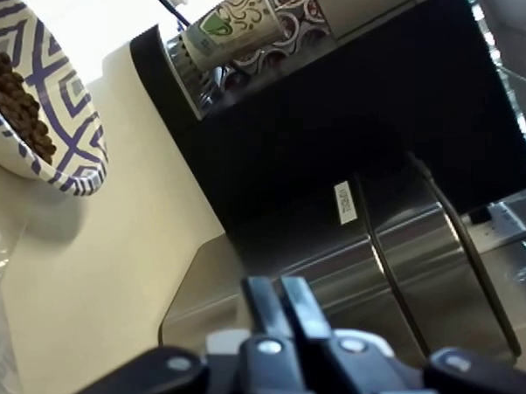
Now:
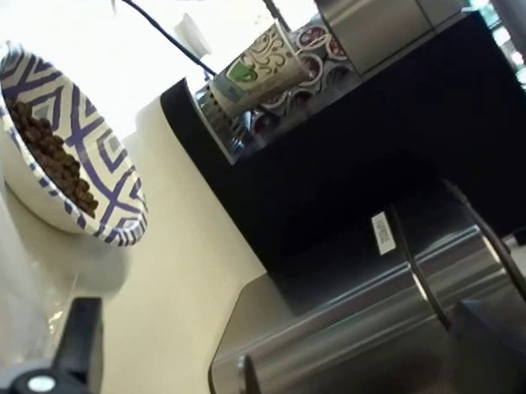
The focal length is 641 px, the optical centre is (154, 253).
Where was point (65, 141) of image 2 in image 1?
[25, 79]
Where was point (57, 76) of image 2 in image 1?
[20, 8]
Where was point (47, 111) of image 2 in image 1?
[7, 45]
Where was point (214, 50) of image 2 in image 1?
[190, 0]
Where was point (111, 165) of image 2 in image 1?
[72, 109]
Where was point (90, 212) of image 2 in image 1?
[46, 158]
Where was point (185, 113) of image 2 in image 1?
[155, 62]
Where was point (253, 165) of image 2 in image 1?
[221, 122]
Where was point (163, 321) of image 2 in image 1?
[116, 276]
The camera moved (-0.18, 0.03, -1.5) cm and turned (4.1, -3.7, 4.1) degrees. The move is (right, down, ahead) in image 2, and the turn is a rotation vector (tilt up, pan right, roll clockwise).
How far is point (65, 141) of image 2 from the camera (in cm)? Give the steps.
In image 1: (25, 79)
Lens distortion: small
Corrected for the turn = (25, 79) rotated by (-4.1, 3.7, -4.1) degrees = (59, 137)
Parallax in x = 59 - 65 = -6 px, too small to triangulate
Depth by eye: about 47.2 cm
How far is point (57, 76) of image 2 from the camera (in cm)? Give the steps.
In image 1: (20, 8)
Lens distortion: small
Corrected for the turn = (20, 8) rotated by (-4.1, 3.7, -4.1) degrees = (50, 70)
Parallax in x = 50 - 57 = -7 px, too small to triangulate
Depth by eye: about 45.0 cm
